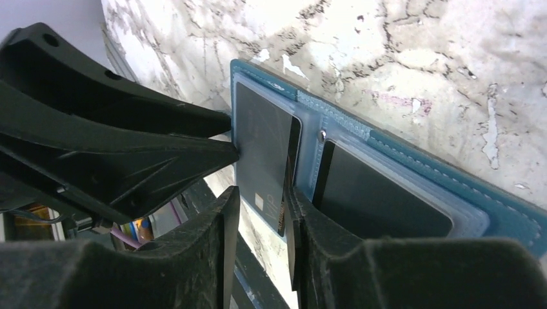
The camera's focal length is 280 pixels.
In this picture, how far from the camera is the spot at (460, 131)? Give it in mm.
84
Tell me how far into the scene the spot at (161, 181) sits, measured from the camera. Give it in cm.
17.5
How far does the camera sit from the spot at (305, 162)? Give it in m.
0.134
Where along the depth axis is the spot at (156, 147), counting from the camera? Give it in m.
0.151
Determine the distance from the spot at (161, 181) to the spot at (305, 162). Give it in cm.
9.6
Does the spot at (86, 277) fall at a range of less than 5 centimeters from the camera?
Yes.
